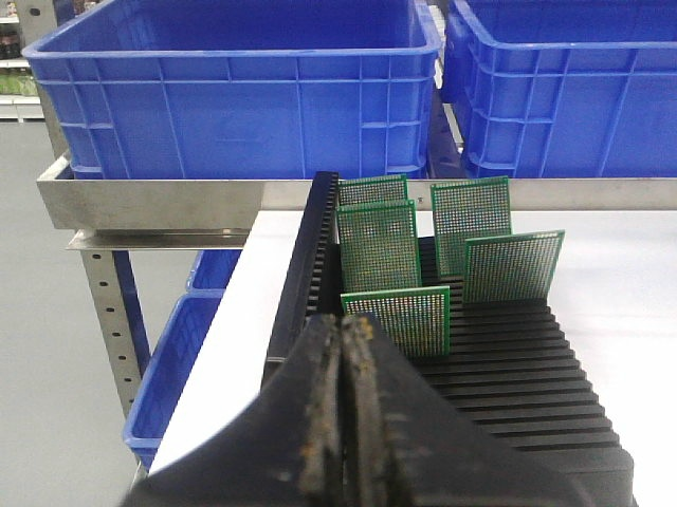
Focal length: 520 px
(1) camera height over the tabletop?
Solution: Approximately 256 millimeters.
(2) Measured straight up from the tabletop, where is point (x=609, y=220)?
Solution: Approximately 0 millimeters.
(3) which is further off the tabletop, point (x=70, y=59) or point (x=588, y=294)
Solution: Point (x=70, y=59).
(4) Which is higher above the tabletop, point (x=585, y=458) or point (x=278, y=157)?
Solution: Point (x=278, y=157).
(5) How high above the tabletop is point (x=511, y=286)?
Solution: Approximately 48 millimeters.
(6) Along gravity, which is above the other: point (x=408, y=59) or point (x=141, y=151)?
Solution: Point (x=408, y=59).
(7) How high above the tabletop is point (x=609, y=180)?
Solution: Approximately 33 millimeters.
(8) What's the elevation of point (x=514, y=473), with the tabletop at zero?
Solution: Approximately 203 millimeters.
